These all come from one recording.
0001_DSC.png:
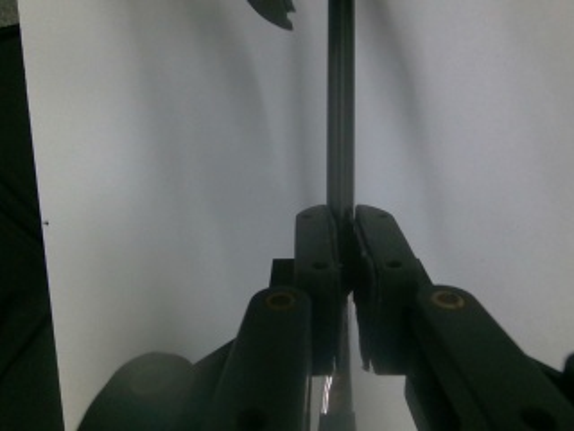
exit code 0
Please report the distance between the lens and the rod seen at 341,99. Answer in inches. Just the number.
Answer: 3.6
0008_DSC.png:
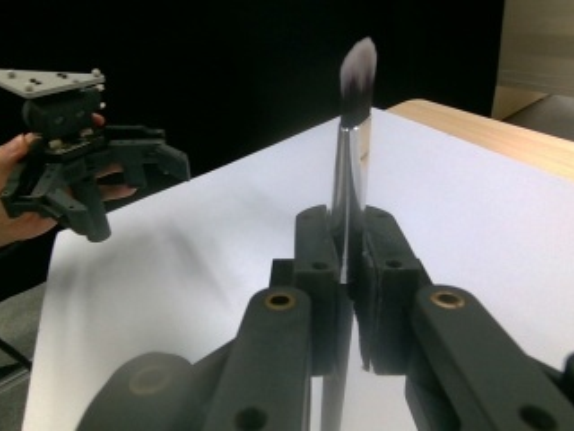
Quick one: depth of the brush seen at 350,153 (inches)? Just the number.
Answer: 3.5
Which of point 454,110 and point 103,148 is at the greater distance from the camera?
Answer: point 454,110
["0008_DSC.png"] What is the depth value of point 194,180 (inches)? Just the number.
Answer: 22.5
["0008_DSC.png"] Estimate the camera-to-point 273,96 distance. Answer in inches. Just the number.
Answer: 40.4
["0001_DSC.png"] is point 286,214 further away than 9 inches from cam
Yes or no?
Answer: no
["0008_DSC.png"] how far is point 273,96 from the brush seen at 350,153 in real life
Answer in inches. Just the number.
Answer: 38.8
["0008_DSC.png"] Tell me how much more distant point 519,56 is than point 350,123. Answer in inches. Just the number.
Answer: 55.1
